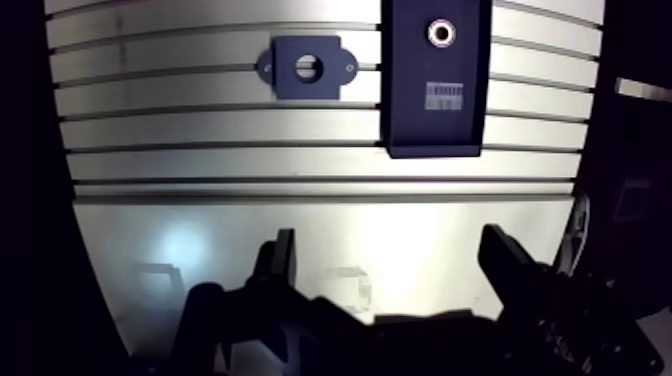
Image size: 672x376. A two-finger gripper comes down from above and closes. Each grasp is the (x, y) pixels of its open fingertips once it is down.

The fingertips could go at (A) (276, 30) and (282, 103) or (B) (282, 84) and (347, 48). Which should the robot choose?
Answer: A

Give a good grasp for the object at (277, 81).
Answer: [[298, 29], [298, 102]]

